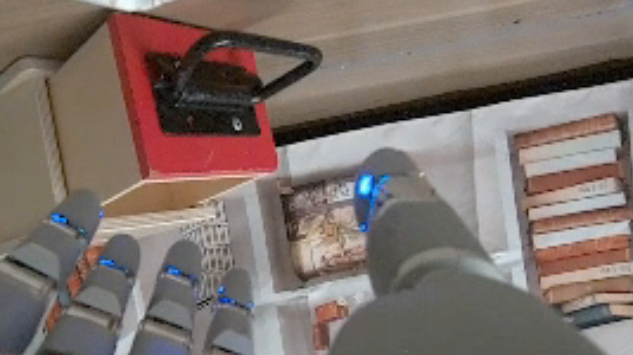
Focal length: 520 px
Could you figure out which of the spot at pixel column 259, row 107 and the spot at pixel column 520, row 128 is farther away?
The spot at pixel column 520, row 128
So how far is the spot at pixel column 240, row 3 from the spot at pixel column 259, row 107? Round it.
0.07 m
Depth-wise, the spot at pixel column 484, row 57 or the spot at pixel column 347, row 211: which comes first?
The spot at pixel column 484, row 57
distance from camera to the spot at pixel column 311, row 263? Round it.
0.71 m
